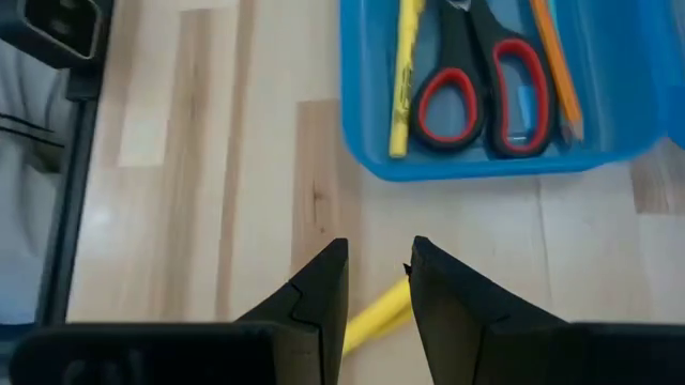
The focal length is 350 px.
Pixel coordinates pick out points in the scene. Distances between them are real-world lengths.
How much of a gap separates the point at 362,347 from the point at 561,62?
0.18 m

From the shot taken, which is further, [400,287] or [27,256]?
[27,256]

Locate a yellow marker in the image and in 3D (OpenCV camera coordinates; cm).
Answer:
(401, 75), at (3.1, -6.6, 19.1)

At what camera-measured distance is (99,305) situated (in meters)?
0.21

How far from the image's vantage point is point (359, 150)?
164 mm

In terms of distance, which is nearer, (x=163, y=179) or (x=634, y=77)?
(x=634, y=77)

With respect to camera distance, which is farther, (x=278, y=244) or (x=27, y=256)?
(x=27, y=256)

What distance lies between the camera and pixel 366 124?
194mm

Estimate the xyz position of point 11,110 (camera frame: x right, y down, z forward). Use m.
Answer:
(-0.478, -0.120, 0.491)

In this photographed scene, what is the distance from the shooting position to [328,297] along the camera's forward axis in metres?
0.07

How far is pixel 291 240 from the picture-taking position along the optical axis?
0.20 meters

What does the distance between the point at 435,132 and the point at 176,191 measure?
0.16 m

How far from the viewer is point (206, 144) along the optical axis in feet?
0.71

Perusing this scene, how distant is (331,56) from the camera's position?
215mm

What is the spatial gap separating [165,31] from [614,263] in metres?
0.30

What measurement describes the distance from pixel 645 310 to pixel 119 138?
0.31 meters

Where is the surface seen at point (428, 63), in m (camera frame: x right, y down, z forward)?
(0.047, -0.075, 0.199)

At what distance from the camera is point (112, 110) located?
23.3cm
